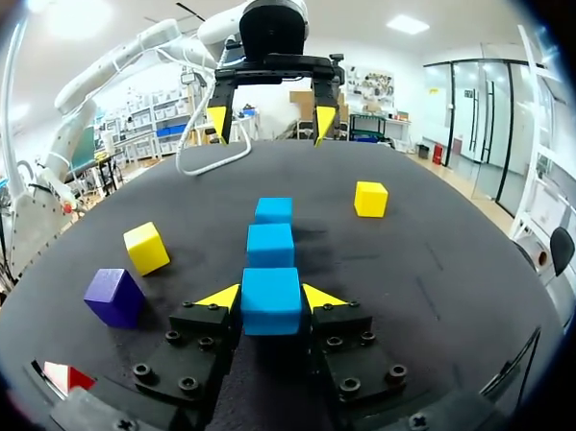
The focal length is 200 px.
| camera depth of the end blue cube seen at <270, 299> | 0.1 meters |
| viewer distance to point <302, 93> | 3.5 meters |
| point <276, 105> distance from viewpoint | 3.7 meters |
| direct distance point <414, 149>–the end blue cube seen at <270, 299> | 5.2 meters |
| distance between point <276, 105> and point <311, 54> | 1.4 meters |
